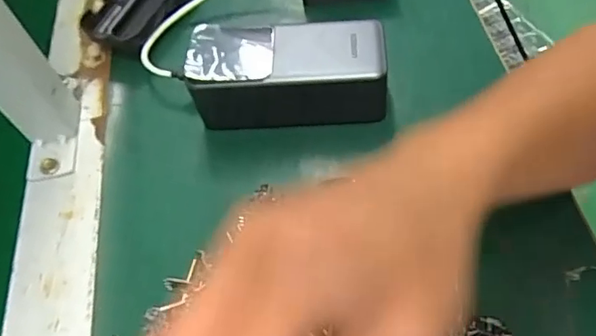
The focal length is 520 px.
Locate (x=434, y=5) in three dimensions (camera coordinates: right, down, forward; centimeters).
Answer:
(11.3, -13.4, 41.1)

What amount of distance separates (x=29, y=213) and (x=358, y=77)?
0.748 feet

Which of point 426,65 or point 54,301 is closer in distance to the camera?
point 54,301

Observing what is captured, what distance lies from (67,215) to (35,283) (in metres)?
0.043

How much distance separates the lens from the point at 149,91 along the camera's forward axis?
0.394 metres

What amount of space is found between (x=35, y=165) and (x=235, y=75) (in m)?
0.153

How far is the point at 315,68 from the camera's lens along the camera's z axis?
0.332 m

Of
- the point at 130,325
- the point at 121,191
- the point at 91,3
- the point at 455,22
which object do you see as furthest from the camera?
the point at 91,3

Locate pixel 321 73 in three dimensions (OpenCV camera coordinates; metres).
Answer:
(0.016, -0.061, 0.329)

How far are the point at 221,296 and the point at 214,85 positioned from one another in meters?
0.200

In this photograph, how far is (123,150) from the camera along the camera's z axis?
370 mm

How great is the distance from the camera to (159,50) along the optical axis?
40.6 centimetres

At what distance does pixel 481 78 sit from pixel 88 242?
287mm

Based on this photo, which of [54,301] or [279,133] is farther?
[279,133]

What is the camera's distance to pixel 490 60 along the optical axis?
0.374 meters

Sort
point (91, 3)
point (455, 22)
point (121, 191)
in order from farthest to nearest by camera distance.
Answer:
point (91, 3) → point (455, 22) → point (121, 191)

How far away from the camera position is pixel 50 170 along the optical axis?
366 mm

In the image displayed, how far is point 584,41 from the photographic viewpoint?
0.297 metres

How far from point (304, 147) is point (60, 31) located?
233mm

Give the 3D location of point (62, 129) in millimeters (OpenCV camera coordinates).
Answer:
(-161, -28, 375)

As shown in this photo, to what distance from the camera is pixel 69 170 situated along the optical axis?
0.367 m

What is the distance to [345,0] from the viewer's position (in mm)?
416

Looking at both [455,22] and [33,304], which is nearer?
[33,304]
